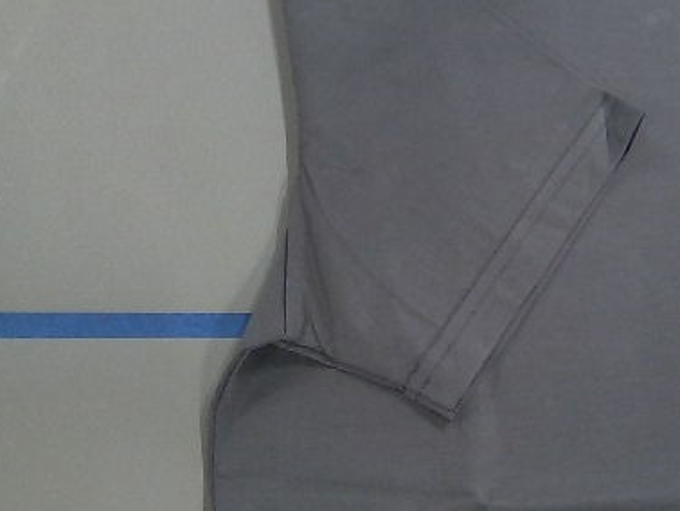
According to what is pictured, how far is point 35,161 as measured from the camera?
0.348m

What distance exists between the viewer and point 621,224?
0.368 m

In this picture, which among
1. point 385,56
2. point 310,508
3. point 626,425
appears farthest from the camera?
point 385,56

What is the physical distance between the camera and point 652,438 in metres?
0.339

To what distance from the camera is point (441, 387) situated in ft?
1.094

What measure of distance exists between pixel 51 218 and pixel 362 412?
0.142m

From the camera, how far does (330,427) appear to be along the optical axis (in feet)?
1.070

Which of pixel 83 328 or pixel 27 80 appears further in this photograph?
pixel 27 80

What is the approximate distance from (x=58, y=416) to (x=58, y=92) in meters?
0.131

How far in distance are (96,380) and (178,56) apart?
0.459ft

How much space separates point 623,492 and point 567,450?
2.9 cm

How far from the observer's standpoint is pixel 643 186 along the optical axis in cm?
37.5

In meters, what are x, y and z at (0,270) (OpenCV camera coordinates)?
(-0.127, 0.006, 0.333)

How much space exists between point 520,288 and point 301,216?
3.83 inches

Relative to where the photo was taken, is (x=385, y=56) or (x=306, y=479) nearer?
(x=306, y=479)

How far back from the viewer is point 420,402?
331mm

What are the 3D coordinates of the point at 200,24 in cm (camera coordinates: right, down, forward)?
(-5.8, -9.8, 37.5)

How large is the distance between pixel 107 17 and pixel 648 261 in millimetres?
255

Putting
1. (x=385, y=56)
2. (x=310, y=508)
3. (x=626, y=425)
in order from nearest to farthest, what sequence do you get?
1. (x=310, y=508)
2. (x=626, y=425)
3. (x=385, y=56)

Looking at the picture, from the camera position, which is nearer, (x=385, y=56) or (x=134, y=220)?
(x=134, y=220)

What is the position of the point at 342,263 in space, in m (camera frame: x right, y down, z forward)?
(0.001, 0.003, 0.345)

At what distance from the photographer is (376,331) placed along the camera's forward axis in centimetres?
33.8

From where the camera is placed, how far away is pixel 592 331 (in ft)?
1.150
